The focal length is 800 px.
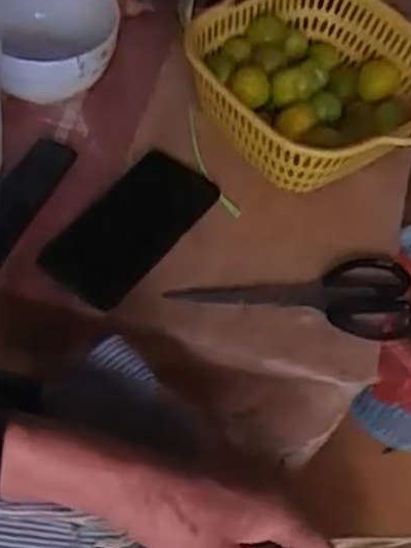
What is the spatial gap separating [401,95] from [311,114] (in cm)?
10.0

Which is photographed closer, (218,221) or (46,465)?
(46,465)

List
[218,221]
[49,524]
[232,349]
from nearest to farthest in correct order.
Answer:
[49,524]
[232,349]
[218,221]

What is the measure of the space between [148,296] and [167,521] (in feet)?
0.80

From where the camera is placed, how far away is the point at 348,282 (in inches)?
26.45

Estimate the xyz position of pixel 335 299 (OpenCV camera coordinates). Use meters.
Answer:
(0.102, 0.022, 0.660)

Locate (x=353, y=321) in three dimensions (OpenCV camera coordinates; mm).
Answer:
(115, 39, 654)

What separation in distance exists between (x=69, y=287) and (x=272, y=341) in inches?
6.45

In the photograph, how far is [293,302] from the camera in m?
0.66

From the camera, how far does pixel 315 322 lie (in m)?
0.65

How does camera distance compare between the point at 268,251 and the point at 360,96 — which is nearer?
the point at 268,251

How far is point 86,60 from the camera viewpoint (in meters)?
0.70

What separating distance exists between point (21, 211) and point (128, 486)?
1.027 feet

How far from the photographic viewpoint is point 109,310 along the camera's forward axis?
62.3 cm

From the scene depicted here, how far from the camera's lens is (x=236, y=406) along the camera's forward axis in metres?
0.66

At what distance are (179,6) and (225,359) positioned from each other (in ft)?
1.30

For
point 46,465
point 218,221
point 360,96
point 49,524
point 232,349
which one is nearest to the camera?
point 46,465

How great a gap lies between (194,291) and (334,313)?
4.39 inches

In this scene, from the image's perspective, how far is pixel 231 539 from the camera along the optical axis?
1.423 feet

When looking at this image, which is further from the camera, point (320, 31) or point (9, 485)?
point (320, 31)

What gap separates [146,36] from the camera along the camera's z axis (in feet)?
2.77

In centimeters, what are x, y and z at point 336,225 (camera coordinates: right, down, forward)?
(10.5, -3.6, 69.3)

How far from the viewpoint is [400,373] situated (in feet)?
2.99
